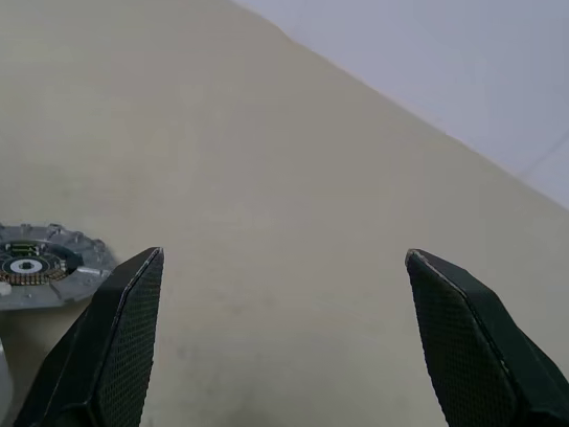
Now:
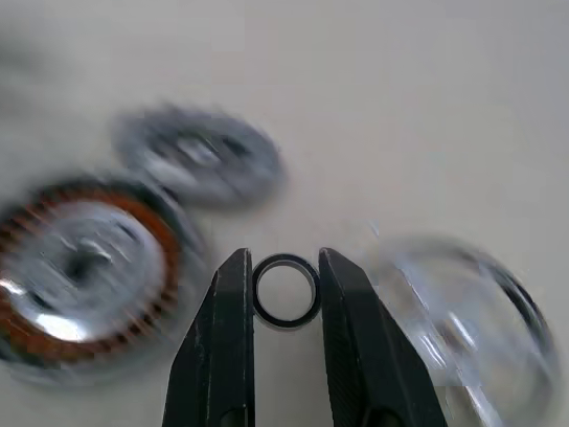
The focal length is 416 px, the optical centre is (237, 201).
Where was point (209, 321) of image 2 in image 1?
on the gripper
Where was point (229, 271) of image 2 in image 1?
on the gripper
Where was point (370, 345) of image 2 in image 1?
on the gripper
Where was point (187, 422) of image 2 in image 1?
on the gripper
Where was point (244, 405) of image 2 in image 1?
on the gripper
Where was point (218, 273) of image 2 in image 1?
on the gripper
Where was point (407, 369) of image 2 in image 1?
on the gripper
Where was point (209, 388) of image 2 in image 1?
on the gripper
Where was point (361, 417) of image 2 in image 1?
on the gripper
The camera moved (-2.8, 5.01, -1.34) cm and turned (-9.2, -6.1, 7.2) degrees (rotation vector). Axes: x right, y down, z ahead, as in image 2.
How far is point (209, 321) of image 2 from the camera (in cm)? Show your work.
Match in image 1: it moves with the camera, so can't triangulate
Depth ≈ 7.5 cm
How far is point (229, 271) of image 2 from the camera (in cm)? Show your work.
Match in image 1: it moves with the camera, so can't triangulate
Depth ≈ 8.9 cm
